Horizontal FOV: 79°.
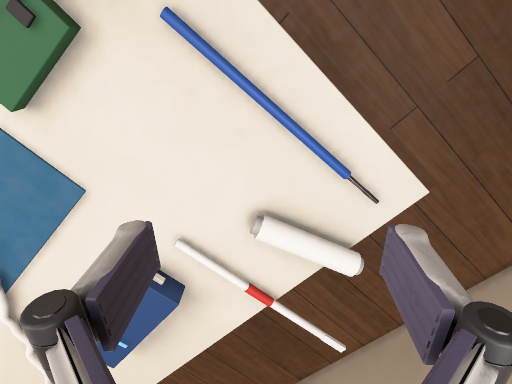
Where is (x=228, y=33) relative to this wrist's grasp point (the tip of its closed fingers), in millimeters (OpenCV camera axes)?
(-41, -231, 276)

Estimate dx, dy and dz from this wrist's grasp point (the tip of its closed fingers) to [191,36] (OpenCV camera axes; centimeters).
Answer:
(-8.8, -22.2, 26.7)

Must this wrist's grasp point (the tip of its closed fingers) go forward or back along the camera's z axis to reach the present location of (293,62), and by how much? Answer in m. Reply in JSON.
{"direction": "forward", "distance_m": 0.288}

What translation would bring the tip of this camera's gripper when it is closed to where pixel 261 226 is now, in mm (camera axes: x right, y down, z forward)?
(4, 32, 365)

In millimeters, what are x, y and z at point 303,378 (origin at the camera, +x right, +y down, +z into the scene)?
(295, 1158, 1943)

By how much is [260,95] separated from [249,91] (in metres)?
0.016

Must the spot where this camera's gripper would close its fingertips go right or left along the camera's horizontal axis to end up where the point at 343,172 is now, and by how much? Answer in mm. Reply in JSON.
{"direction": "right", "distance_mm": 127}

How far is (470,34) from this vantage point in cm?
105.1

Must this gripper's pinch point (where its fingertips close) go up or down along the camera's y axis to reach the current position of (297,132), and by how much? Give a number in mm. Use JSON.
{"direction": "up", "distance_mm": 108}

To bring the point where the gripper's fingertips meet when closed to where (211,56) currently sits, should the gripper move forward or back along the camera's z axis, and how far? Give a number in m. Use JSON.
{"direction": "forward", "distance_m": 0.276}

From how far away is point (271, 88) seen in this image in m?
0.439

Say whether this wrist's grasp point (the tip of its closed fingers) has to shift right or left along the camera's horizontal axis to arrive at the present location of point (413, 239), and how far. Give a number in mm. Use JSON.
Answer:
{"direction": "right", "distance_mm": 52}

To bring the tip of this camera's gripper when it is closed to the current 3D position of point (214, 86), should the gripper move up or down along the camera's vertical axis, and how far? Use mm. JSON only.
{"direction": "up", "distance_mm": 172}

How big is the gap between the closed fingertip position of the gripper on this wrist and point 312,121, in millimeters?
354

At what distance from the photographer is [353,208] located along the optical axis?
1.699 feet

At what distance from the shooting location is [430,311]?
0.092m

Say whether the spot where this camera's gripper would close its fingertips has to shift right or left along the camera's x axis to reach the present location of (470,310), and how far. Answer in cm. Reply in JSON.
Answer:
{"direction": "right", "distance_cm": 5.3}

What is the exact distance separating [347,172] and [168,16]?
1.063 ft

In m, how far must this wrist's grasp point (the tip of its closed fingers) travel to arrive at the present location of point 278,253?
0.445
